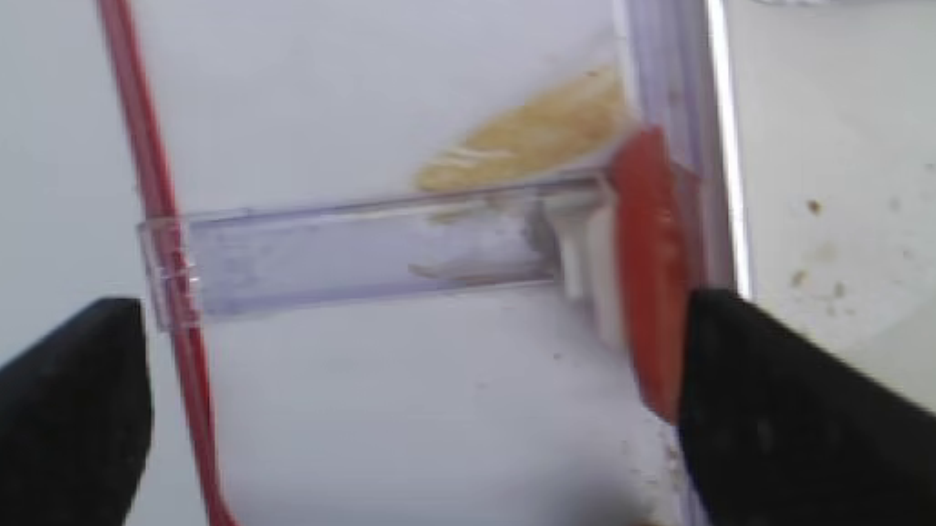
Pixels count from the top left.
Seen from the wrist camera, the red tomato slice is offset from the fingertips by 63 millimetres to the right.
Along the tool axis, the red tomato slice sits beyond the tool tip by 107 millimetres.
